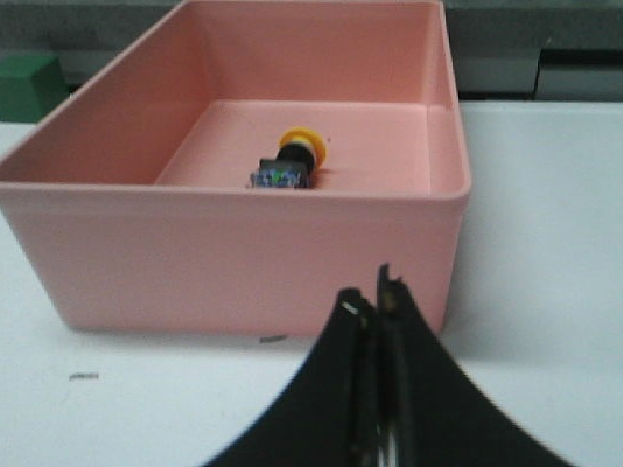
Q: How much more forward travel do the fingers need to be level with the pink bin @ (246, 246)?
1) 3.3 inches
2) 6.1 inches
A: 2)
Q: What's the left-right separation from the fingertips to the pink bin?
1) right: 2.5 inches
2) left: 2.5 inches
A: 2)
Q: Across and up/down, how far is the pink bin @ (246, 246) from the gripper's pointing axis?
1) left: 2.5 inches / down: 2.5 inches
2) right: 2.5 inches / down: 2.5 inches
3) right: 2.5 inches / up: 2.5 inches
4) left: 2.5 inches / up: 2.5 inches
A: 1)
